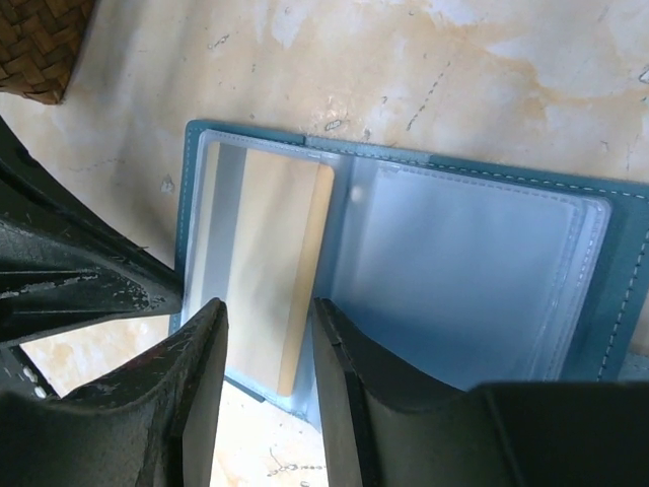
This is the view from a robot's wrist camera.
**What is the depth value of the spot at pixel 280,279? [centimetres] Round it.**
16 cm

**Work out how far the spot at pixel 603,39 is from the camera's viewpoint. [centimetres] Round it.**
11 cm

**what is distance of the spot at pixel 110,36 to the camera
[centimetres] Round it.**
20 cm

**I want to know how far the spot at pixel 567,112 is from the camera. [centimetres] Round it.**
12 cm

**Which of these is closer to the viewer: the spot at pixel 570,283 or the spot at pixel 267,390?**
the spot at pixel 570,283

